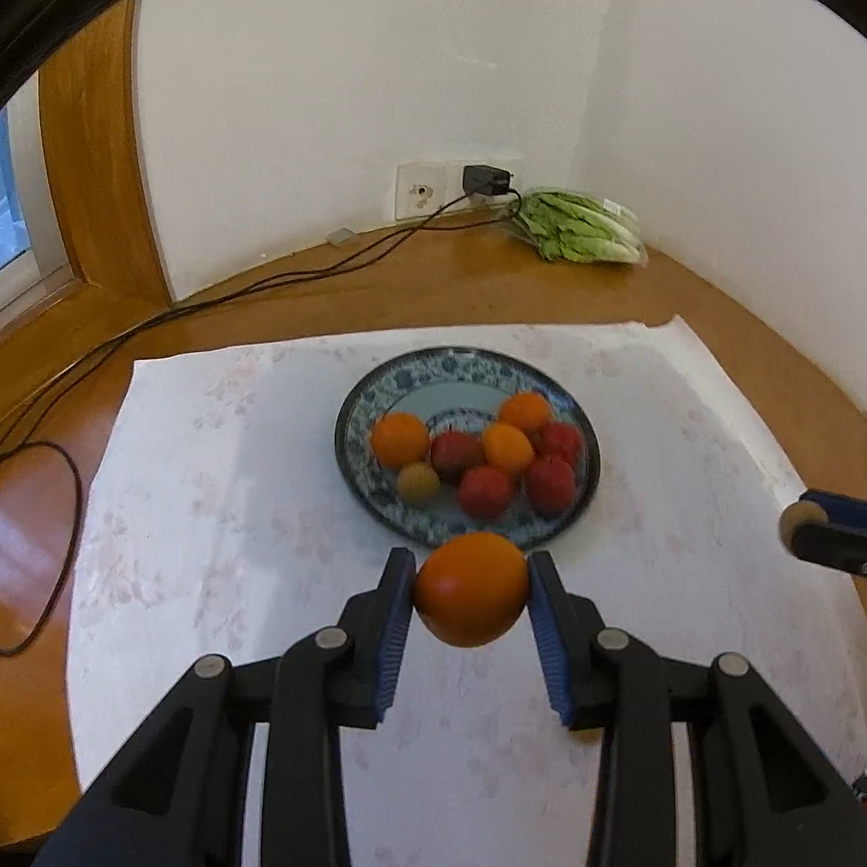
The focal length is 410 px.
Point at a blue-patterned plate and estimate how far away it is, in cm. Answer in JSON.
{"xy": [451, 387], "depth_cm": 30.8}
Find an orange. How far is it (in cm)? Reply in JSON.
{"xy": [470, 591], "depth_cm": 10.2}
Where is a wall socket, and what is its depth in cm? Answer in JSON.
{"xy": [425, 188], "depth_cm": 51.0}
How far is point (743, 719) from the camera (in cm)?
4.8
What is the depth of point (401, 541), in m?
0.23
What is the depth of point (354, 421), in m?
0.26
